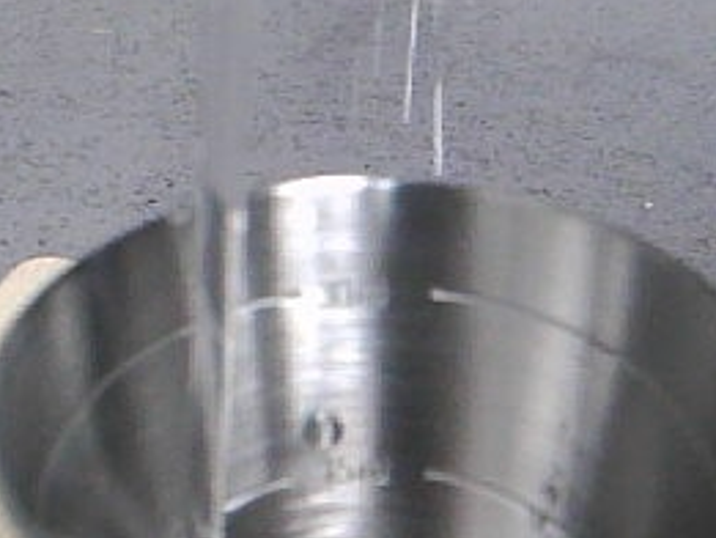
### How far are the surface at x=371, y=432 and the surface at x=462, y=64 from each other?
16.4 inches.

### Depth order question: does the surface at x=426, y=188 come after the surface at x=190, y=185 going away from the camera?
No.

### Which is closer to where the photo was taken from, the surface at x=462, y=64 or the surface at x=437, y=528?
The surface at x=437, y=528.

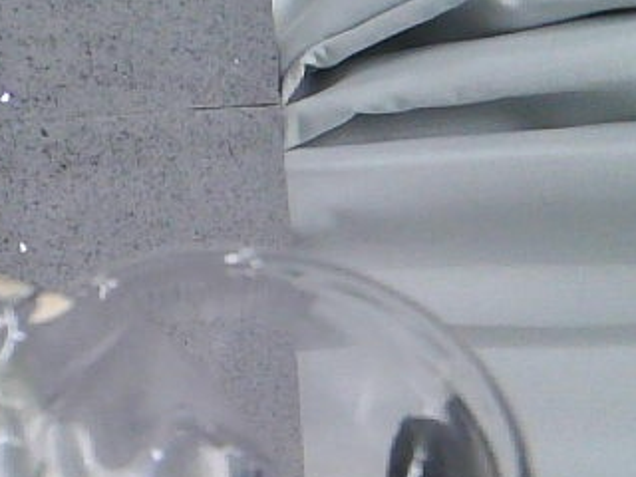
### How far are the surface at x=92, y=144 and the surface at x=350, y=396 from each other?
11.4 inches.

### Depth order question: does the surface at x=555, y=297 come after the surface at x=227, y=362 going away from the camera?
Yes.

### Which is closer to where the photo was taken from, the surface at x=92, y=144 or the surface at x=466, y=462?
The surface at x=466, y=462.

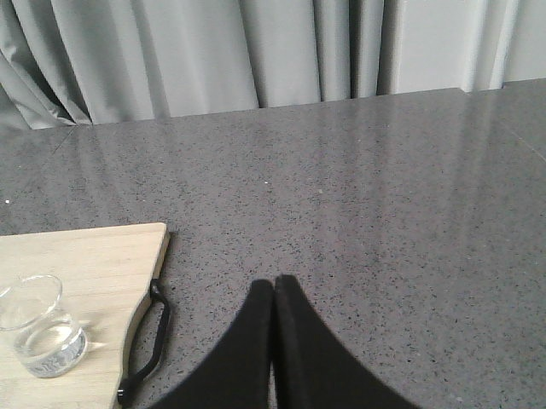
### How far are the surface at x=30, y=265 and the surface at x=280, y=225 from each other?
9.9 inches.

### Depth order question: does the surface at x=205, y=118 come after the surface at x=386, y=274 going away from the camera?
Yes.

### Which is closer to where the photo was taken from, the surface at x=30, y=265 or the surface at x=312, y=33?
The surface at x=30, y=265.

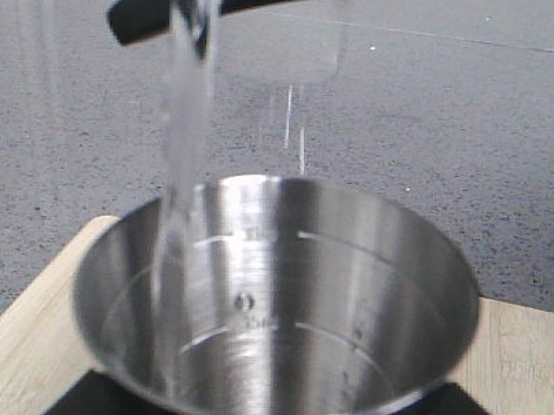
### How far are the surface at x=316, y=373 and the surface at x=161, y=315 from each other?
1.0 inches.

### Depth order question: does the surface at x=116, y=316 come after the surface at x=26, y=120 going away from the camera?
No.

### Which is closer to where the photo was taken from, the surface at x=517, y=301 or the surface at x=184, y=113?
The surface at x=184, y=113.

